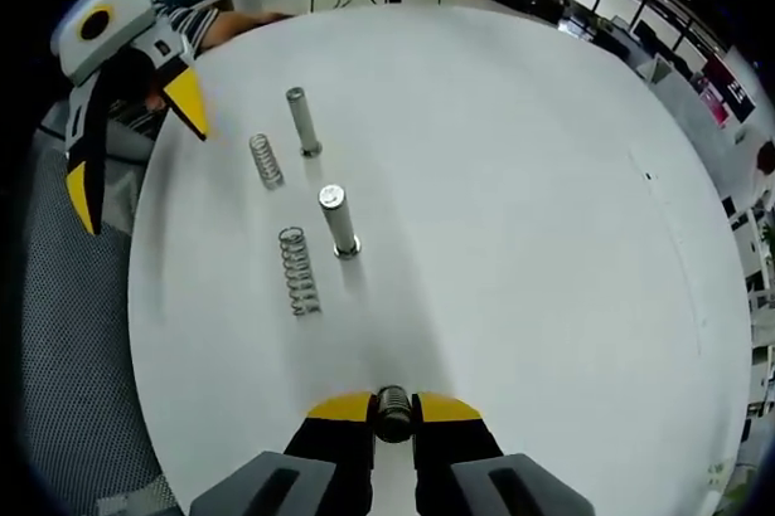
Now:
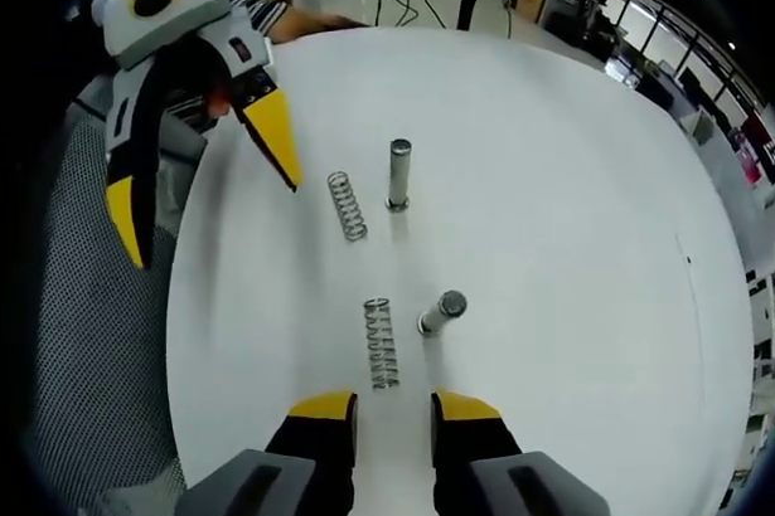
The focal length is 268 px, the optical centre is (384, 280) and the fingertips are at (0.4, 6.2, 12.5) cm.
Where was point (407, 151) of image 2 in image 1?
[301, 95]
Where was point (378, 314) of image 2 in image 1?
[294, 244]
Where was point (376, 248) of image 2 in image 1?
[291, 190]
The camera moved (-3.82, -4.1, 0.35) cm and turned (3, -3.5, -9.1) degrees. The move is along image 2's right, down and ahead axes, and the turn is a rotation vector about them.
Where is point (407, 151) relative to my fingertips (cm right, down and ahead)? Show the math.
In image 1: (301, 95)
Lens distortion: too large to triangulate
Depth ≈ 13.1 cm
Right of the camera ≈ 1.3 cm
Down from the camera ≈ -6.9 cm
From the fingertips = (right, down, depth) − fingertips = (1.3, -6.9, 13.1) − (0.4, 6.2, 12.5) = (0.9, -13.1, 0.6) cm
Between the fingers? no
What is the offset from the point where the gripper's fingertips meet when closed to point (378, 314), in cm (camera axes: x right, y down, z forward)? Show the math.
In image 1: (294, 244)
Lens distortion: small
Corrected for the turn = (294, 244) rotated by (-3, 3.5, 9.1) degrees = (318, 247)
Shift in y = 247 − 314 = -67 px
Pixels from centre = 247 − 280 = -33 px
Depth = (focal length × move down − pixels from centre × move ahead) ÷ shift = (268 × (-4.1) − (-33) × 0.35) ÷ (-67) = (-1098.8 − (-11.55)) ÷ (-67) = -1087.25 ÷ (-67) = 16.2 cm
Right of the camera = (x − centre x) × depth ÷ focal length = (378 − 384) × 16.2 ÷ 268 = -0.4 cm
Down from the camera = (y − centre y) × depth ÷ focal length = (314 − 280) × 16.2 ÷ 268 = 2.1 cm
From the fingertips = (right, down, depth) − fingertips = (-0.4, 2.1, 16.2) − (0.4, 6.2, 12.5) = (-0.8, -4.1, 3.7) cm
Between the fingers? no
